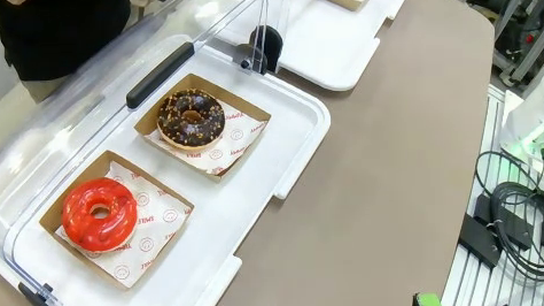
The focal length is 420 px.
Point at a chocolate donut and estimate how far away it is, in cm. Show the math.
Position in the image: (189, 122)
Edges: (157, 119), (224, 119)
Size in the image = 224 - 157 = 67 px
Actual size ~ 9.1 cm
Distance from the camera = focal length * actual size / size in the image = 420 * 9.1 / 67 = 57.0 cm
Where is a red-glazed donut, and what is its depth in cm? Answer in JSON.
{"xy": [93, 232], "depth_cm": 44.1}
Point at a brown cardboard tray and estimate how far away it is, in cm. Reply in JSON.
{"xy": [193, 82], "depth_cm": 59.0}
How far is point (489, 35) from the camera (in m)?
0.853
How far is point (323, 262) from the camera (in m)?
0.508
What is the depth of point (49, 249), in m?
0.457
